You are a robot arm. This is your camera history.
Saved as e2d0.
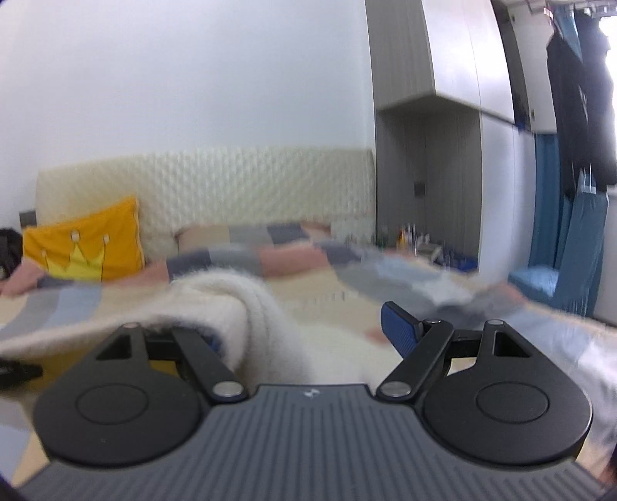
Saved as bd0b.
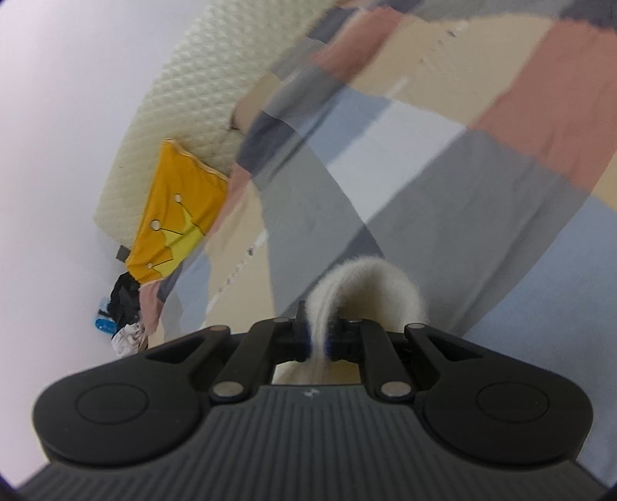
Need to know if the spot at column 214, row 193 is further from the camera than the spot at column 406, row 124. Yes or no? Yes
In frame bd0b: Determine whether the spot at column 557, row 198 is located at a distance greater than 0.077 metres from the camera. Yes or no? Yes
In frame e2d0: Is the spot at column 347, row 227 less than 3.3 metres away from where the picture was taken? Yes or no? Yes
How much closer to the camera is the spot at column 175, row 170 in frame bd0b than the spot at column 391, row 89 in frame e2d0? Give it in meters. 0.42
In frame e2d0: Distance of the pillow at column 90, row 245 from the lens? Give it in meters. 0.89
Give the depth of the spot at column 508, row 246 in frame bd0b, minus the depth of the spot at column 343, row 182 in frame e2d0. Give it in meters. -1.28
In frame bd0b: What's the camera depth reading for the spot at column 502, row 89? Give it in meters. 0.23
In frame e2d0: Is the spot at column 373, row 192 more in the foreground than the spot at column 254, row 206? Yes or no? No
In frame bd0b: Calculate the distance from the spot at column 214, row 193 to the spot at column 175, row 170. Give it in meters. 0.17
